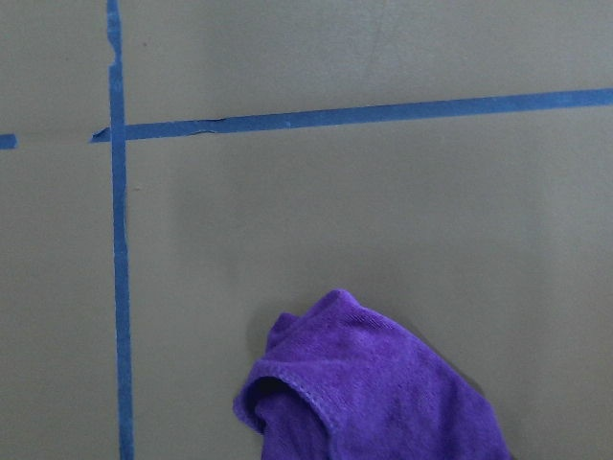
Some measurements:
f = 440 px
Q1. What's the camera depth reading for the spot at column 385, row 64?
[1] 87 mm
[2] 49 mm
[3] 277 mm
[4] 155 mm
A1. 3

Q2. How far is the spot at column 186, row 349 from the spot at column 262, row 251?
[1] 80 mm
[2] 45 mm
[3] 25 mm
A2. 1

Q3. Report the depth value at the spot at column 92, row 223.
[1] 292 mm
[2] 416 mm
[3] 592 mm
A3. 1

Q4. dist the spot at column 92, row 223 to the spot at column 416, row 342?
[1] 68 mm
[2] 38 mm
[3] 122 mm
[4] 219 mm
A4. 4

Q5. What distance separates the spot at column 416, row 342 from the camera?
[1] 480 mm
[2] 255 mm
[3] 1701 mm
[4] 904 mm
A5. 2

